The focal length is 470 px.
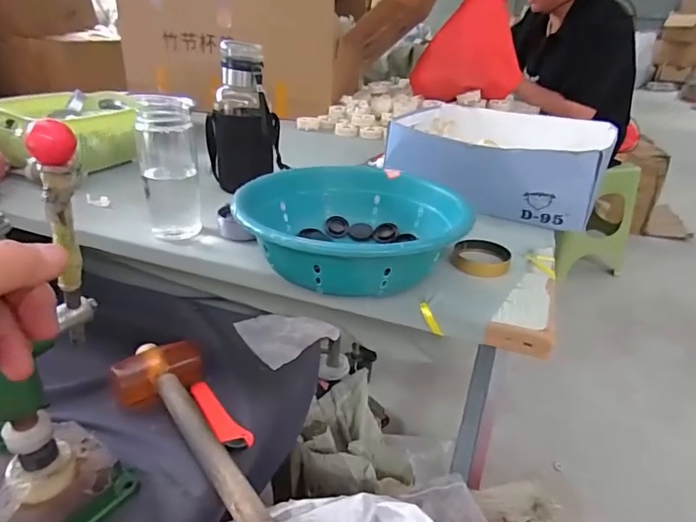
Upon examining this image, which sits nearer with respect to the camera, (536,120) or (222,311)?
(222,311)

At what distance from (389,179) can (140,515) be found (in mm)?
484

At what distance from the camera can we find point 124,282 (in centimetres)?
73.8

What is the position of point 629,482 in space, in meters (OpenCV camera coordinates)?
(0.915, 0.720, 1.526)

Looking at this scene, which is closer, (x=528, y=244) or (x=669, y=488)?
(x=528, y=244)

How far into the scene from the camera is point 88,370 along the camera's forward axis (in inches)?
28.69

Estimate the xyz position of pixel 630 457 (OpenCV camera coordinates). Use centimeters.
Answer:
(93.3, 64.8, 154.9)

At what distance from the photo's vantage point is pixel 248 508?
1.531ft

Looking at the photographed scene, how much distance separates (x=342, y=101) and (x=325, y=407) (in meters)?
0.823

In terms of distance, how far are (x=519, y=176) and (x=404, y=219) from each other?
0.192 metres

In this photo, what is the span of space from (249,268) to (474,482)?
1.679 ft

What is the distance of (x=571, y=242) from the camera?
192.9 cm

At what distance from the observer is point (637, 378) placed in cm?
159.5

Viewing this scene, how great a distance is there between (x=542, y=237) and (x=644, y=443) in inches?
50.11

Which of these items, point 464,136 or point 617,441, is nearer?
point 464,136

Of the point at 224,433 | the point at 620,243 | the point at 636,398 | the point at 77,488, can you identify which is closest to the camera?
the point at 77,488

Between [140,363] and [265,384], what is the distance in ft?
0.535

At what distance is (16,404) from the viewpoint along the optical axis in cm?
43.1

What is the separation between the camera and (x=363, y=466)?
2.214 feet

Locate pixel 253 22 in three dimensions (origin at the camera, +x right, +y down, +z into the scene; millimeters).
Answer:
(-252, -637, 1257)

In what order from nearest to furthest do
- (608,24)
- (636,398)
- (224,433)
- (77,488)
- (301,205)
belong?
(77,488)
(224,433)
(301,205)
(608,24)
(636,398)

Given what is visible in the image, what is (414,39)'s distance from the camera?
6.380ft

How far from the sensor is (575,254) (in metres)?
1.920
